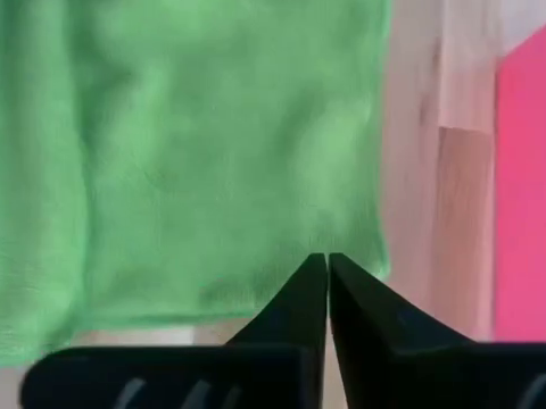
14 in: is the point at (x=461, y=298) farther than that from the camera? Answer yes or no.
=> no
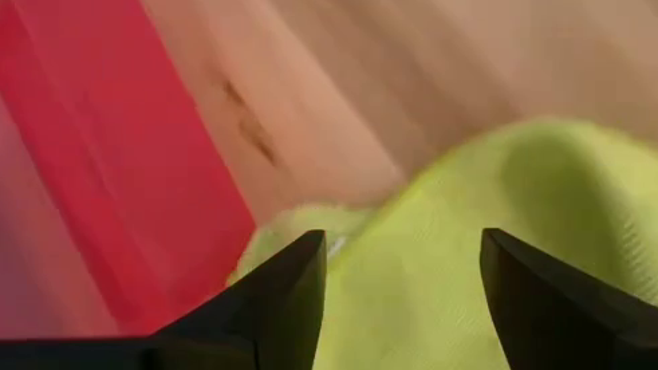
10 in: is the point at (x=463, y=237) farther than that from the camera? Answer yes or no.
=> no
